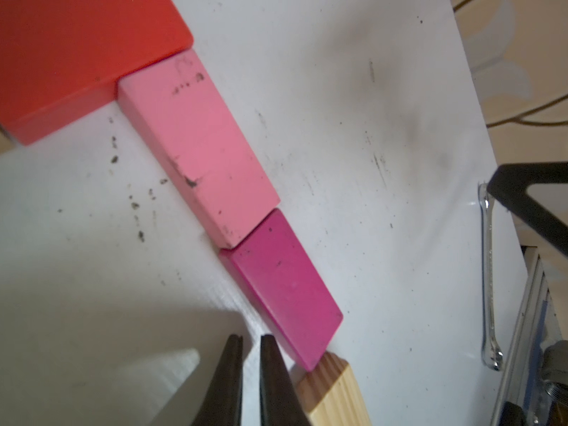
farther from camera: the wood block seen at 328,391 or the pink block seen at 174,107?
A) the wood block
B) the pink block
A
